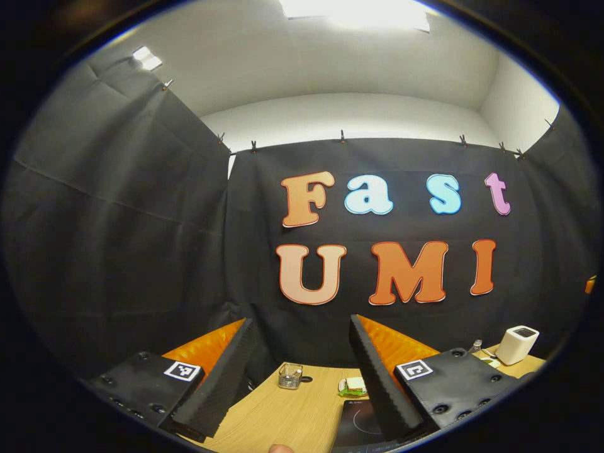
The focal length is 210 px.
Which of the spot at pixel x=172, y=234 and the spot at pixel x=258, y=190 is the camera farther from? Answer: spot at pixel x=258, y=190
What depth would a depth sensor at the camera report for the spot at pixel x=145, y=292, in inches? Number only. Answer: 19.2
Please tell me whether the spot at pixel x=162, y=198 or the spot at pixel x=397, y=347 is farther from the camera. Answer: spot at pixel x=162, y=198
Depth reading at the spot at pixel x=275, y=302, in inches? Number only. Answer: 37.0
How far from the camera would you say the spot at pixel x=238, y=224 is, in inches? Number only. Answer: 41.7
Using depth, how far is the spot at pixel x=258, y=190 from the spot at pixel x=275, y=302, in inches? Number only. Answer: 27.4
How far from the spot at pixel x=172, y=234 is the spot at pixel x=238, y=224, in inches? Number only. Answer: 16.6
